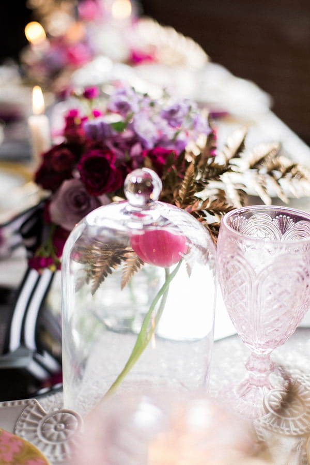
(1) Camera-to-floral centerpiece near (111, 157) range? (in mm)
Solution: I'd estimate 795 mm.
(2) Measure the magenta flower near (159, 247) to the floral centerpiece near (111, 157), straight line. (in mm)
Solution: 173 mm or so.
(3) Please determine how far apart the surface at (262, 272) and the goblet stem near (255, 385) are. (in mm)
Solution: Approximately 129 mm.
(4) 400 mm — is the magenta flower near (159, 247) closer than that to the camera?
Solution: no
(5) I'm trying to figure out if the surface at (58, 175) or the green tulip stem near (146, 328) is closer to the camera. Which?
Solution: Should be the green tulip stem near (146, 328).
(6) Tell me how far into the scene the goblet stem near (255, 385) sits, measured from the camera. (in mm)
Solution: Estimated at 719 mm.
